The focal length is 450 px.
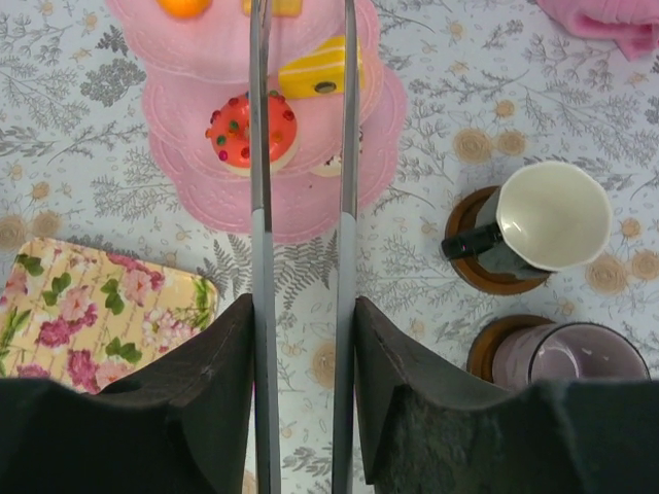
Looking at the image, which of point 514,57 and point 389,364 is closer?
point 389,364

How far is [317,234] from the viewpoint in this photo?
426 mm

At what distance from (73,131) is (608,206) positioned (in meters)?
0.511

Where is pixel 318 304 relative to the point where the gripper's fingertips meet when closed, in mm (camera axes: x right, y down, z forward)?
(-3, 36, 288)

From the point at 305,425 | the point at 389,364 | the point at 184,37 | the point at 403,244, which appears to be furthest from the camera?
the point at 403,244

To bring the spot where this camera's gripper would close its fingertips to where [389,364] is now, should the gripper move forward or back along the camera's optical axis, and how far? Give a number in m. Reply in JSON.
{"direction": "back", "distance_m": 0.061}

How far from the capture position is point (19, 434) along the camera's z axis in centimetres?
3.1

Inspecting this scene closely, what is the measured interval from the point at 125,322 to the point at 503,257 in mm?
351

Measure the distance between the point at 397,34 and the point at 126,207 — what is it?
0.349 meters

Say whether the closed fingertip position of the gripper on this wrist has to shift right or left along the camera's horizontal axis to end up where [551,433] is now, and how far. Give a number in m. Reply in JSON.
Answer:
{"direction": "right", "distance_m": 0.025}

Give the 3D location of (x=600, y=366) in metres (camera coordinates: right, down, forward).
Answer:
(0.225, 0.100, 0.378)

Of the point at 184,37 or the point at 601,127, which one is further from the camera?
the point at 601,127

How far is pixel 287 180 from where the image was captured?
45.6 centimetres

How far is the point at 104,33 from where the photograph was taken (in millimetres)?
496

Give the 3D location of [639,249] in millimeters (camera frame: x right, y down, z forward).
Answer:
(305, 3, 450)

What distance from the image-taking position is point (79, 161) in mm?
465

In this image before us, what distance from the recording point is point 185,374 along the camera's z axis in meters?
0.080

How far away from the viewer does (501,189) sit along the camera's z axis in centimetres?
33.5

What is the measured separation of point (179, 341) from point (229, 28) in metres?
0.290

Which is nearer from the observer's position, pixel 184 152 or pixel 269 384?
pixel 269 384

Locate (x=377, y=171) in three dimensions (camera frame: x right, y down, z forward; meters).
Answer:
(0.047, -0.075, 0.444)

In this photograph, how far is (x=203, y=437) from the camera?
0.065 metres

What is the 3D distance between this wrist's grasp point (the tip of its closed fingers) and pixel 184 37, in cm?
19.5

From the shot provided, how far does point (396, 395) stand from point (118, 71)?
1.746 feet

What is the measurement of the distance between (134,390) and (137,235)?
0.416 metres

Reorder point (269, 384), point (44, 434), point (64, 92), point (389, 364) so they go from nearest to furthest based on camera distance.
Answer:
point (44, 434) < point (389, 364) < point (269, 384) < point (64, 92)

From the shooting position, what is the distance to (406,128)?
1.558ft
